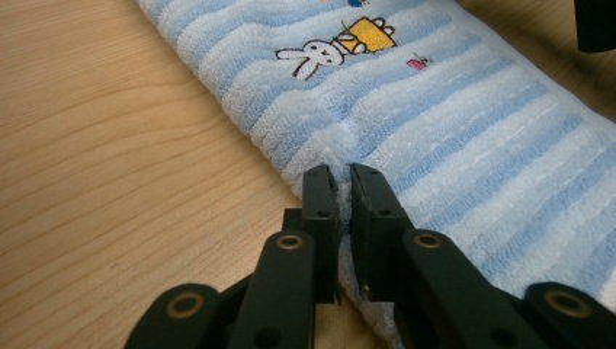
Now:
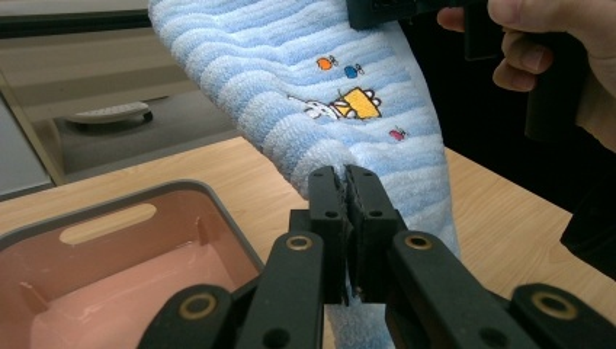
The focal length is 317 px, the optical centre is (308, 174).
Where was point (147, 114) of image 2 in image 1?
out of view
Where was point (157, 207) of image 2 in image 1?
out of view
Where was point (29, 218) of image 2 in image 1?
out of view
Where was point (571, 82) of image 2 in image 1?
out of view
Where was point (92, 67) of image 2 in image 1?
out of view
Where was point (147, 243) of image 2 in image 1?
out of view
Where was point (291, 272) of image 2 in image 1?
on the gripper
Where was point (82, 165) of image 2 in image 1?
out of view
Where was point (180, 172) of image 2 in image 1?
out of view
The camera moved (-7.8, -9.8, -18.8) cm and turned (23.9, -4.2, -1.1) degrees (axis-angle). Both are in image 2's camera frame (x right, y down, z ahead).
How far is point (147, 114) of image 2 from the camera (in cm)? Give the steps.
Match in image 1: out of view, so can't triangulate
Depth by eye: about 180.8 cm
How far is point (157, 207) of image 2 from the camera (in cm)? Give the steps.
Match in image 1: out of view, so can't triangulate
Depth by eye: about 33.0 cm
